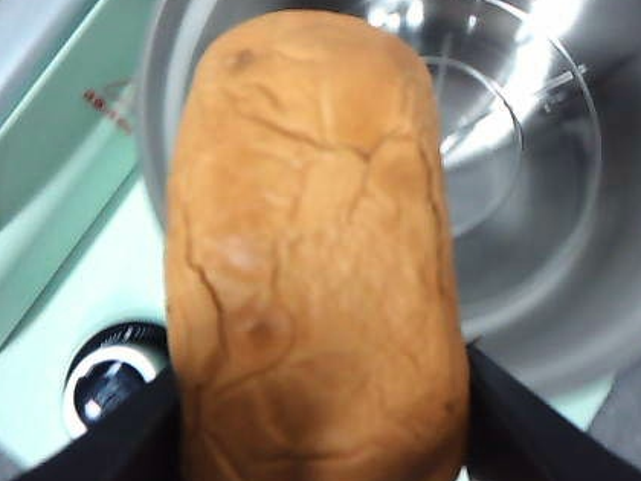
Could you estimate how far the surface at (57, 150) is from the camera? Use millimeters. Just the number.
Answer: 231
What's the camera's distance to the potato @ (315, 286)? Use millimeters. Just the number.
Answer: 98
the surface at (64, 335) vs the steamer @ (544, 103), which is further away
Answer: surface at (64, 335)
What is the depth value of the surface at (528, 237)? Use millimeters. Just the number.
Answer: 210
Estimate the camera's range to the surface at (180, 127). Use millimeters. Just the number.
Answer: 115
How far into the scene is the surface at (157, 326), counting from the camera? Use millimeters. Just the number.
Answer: 247
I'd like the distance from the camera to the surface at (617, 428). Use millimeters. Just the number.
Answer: 288
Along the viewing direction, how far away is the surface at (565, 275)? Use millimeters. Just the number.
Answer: 191
